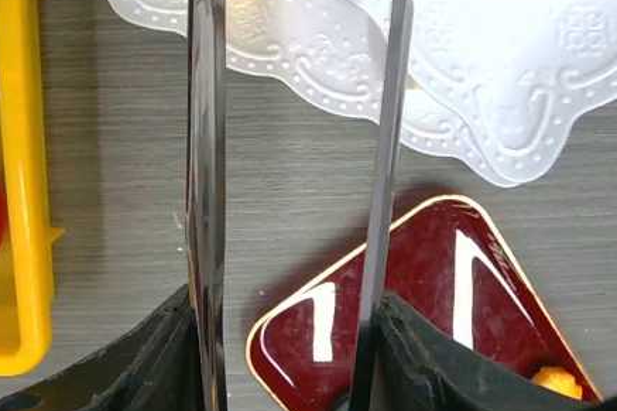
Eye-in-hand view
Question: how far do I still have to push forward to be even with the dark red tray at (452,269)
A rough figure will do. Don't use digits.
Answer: Twelve centimetres.

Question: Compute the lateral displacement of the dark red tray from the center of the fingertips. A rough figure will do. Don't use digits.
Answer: Right: ten centimetres.

